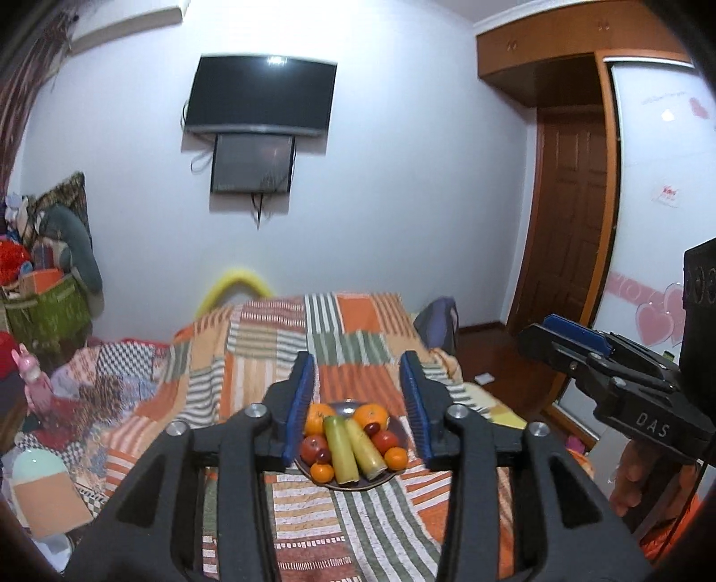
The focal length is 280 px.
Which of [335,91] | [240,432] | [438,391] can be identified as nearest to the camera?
[240,432]

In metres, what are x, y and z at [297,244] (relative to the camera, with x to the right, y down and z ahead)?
(-0.322, -0.232, 1.413)

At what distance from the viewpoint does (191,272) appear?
123.9 centimetres

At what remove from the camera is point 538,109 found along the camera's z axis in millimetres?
1565

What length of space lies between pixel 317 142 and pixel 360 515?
1.463m

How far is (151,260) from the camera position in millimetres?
1126

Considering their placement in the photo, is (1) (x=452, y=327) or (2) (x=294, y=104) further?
(1) (x=452, y=327)

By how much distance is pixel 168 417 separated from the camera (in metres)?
0.379

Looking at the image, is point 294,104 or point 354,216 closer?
point 294,104

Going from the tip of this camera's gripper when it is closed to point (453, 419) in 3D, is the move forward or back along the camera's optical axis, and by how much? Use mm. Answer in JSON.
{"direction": "back", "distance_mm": 58}

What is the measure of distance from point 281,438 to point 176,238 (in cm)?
143.8

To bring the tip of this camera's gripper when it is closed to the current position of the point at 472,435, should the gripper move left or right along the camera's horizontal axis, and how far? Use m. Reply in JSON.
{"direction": "right", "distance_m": 0.032}

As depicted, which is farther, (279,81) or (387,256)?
(387,256)

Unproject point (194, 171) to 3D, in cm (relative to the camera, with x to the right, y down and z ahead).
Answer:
(-80.5, -57.4, 108.8)

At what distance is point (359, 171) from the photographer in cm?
140.0

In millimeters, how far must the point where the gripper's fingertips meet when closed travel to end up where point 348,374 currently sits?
483

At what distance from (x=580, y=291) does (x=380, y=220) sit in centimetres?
151.4

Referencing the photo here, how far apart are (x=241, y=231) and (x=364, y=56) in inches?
47.73

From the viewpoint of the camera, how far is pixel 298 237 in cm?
140.1

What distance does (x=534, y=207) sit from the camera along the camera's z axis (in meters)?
1.831

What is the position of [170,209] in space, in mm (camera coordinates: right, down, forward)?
(-937, -391, 1097)

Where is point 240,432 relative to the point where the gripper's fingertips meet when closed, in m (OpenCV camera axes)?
(-0.034, 0.007, -0.064)

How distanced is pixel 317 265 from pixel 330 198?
0.368 metres

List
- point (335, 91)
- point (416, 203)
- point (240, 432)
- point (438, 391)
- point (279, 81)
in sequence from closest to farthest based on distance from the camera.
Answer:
point (240, 432) → point (438, 391) → point (279, 81) → point (335, 91) → point (416, 203)

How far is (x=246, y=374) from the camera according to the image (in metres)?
0.526

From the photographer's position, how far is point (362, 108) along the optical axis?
127.9cm

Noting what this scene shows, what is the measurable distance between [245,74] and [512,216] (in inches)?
82.19
